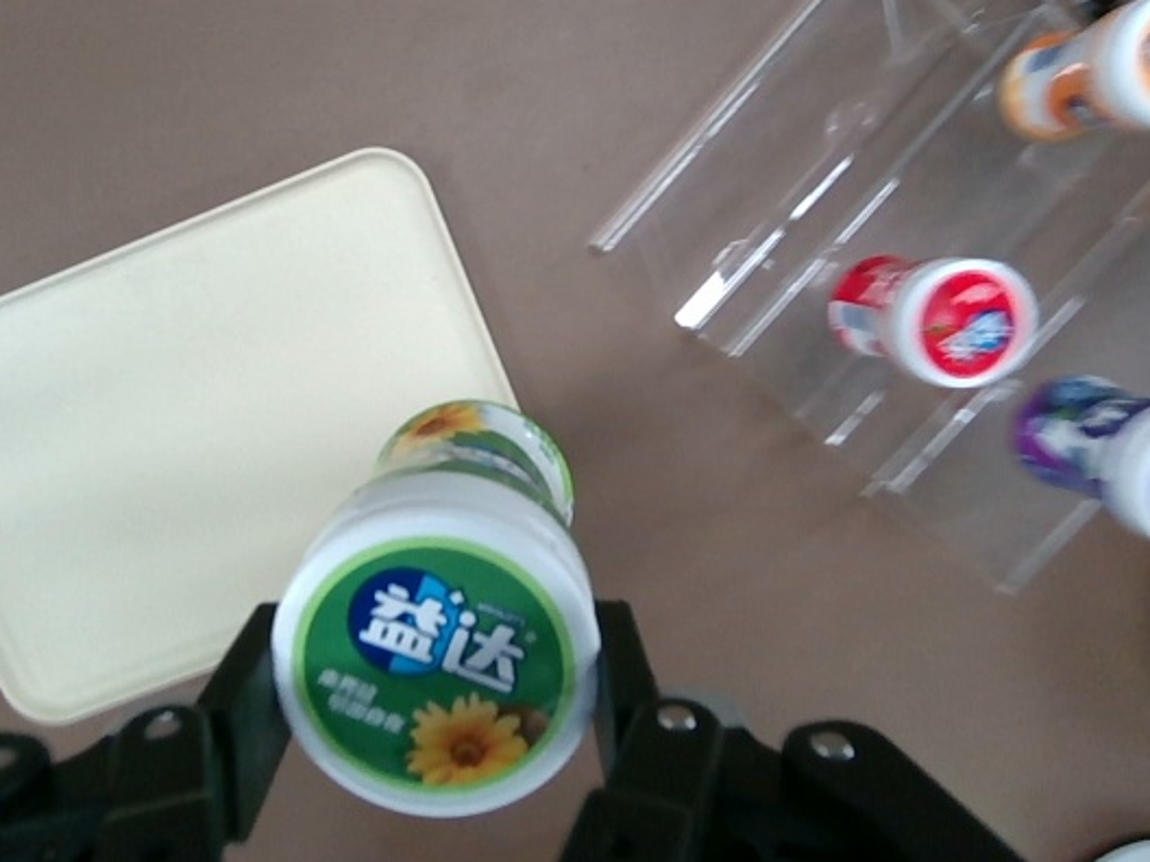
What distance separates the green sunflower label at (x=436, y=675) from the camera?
Close to 5.3 inches.
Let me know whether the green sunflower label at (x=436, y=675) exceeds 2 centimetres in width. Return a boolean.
true
